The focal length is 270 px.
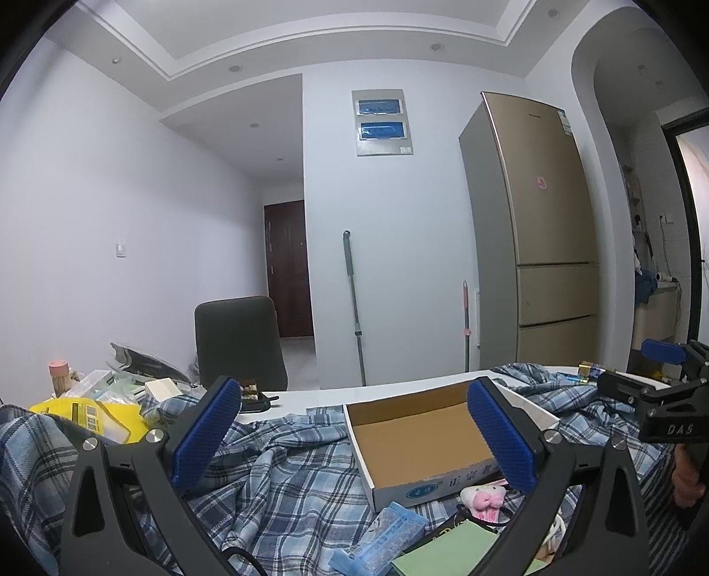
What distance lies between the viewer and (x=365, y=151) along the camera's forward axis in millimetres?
1422

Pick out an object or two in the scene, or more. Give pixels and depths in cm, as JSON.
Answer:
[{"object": "crumpled blue plaid cloth", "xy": [284, 482], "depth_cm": 24.5}]

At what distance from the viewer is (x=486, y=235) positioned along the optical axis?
125.3 cm

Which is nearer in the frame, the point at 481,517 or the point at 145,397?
the point at 481,517

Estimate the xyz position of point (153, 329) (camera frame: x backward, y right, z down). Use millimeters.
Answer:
(-1610, -1498, 226)

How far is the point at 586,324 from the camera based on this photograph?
94.2 centimetres

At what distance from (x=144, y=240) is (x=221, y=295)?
1280 millimetres

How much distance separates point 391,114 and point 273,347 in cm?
148.3

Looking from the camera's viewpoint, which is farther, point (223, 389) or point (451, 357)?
point (451, 357)

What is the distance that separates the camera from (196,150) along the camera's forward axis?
211.9cm

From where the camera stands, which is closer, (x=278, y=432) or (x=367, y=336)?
(x=278, y=432)

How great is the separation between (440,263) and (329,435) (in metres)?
1.28

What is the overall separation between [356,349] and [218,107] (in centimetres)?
218.0

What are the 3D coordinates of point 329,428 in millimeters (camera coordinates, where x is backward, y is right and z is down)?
(-363, -37, 187)

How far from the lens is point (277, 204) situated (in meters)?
4.09

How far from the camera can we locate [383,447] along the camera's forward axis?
319 millimetres

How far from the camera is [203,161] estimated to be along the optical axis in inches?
89.38

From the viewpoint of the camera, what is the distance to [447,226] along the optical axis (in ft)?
4.71
